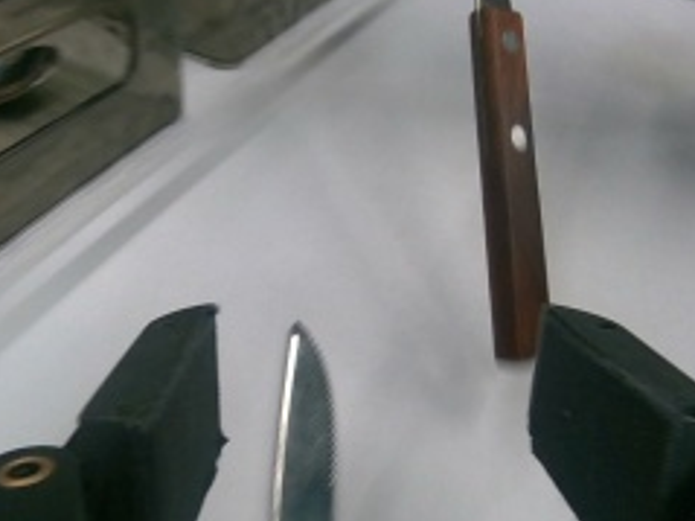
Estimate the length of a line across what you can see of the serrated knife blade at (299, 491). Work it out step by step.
Actual size ≈ 1.6 cm
Endpoints: (271, 491), (332, 491)
Apparent size = 332 − 271 = 61 px
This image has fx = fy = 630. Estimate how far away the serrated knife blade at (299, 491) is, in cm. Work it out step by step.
Depth = focal length × actual size / apparent size = 630 × 1.6 / 61 = 16.5 cm
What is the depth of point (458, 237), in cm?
24.2
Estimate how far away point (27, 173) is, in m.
0.204
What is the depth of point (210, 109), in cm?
28.0
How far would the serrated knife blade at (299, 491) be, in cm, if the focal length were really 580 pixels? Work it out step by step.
Depth = focal length × actual size / apparent size = 580 × 1.6 / 61 = 15.2 cm
